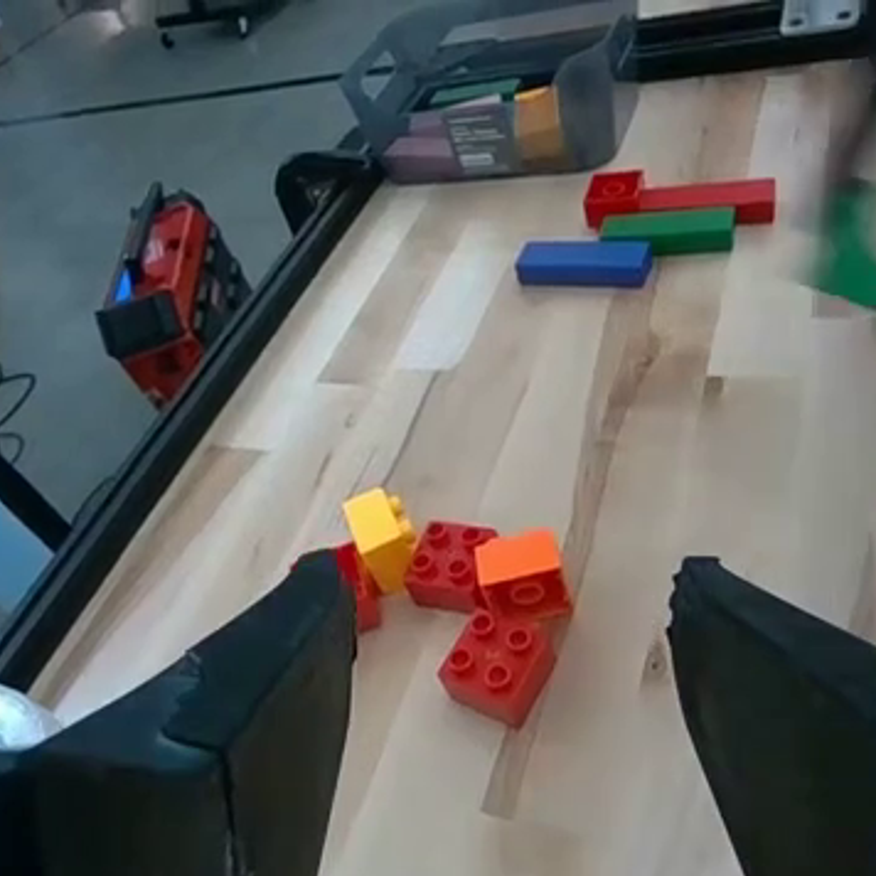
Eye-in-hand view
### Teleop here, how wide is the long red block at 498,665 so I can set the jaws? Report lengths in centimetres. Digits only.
3.5

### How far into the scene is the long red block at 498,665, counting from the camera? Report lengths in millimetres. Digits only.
289

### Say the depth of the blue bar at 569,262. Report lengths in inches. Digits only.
17.9

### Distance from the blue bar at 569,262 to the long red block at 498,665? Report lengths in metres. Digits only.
0.255

